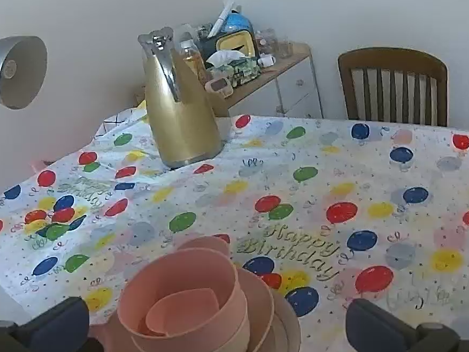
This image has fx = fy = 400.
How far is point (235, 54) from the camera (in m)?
1.225
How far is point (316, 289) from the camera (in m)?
0.460
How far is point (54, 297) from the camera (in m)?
0.554
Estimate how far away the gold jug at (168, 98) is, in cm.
82.7
